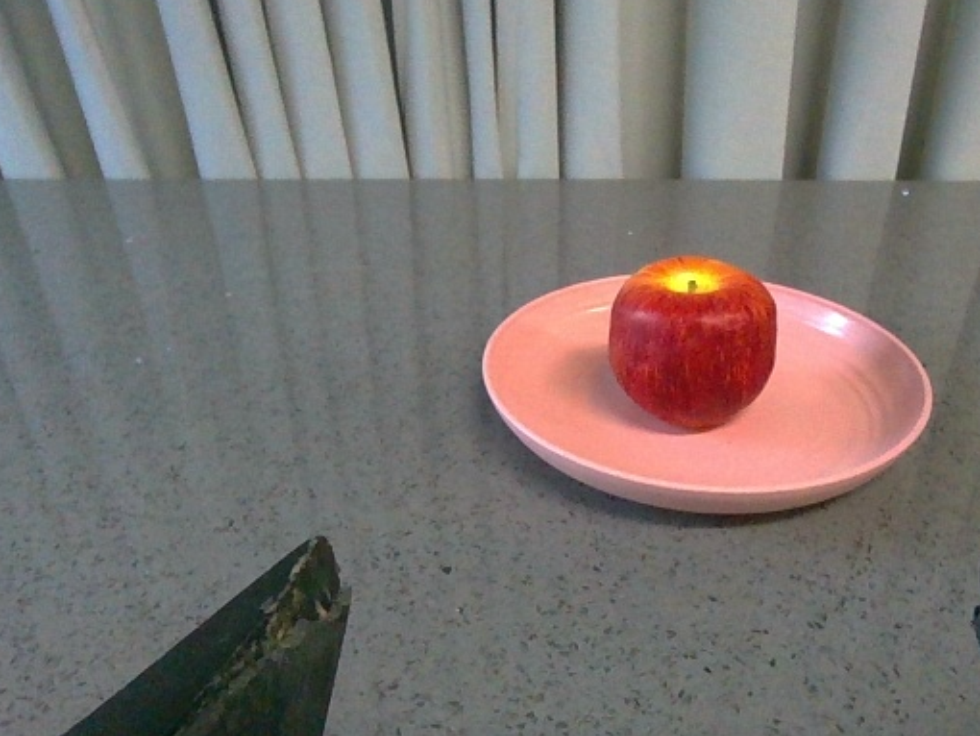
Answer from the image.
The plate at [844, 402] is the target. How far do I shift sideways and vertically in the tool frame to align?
It's 0.114 m to the right and 0.113 m down in the gripper's frame.
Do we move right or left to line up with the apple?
It's right for the apple.
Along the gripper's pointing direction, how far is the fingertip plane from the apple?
It's 0.192 m.
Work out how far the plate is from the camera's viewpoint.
The depth is 0.352 m.
